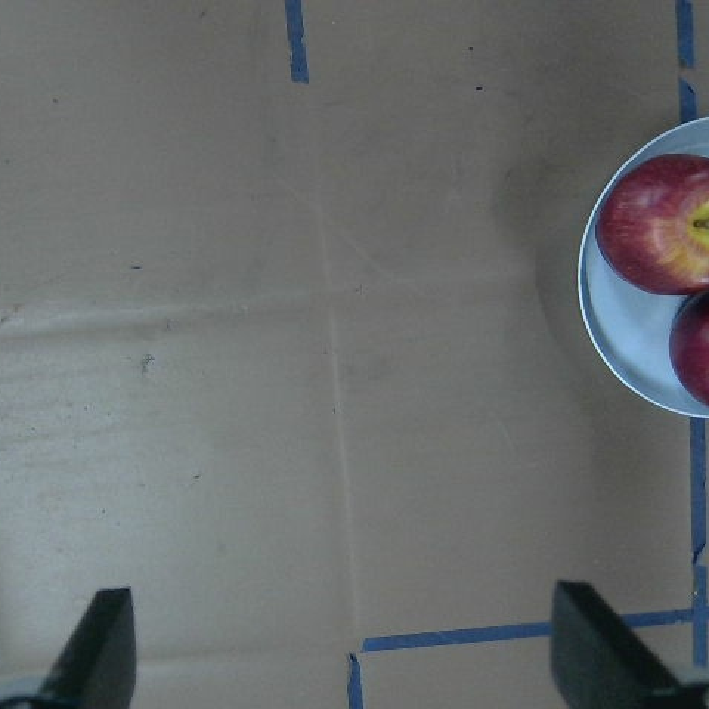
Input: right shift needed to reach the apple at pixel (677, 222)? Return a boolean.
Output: True
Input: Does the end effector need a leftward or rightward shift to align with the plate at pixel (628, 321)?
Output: Right.
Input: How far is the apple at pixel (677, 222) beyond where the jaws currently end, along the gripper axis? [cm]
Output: 21 centimeters.
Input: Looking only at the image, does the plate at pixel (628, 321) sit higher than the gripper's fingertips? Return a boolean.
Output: True.
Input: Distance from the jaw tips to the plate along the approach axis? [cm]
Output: 28 centimeters.
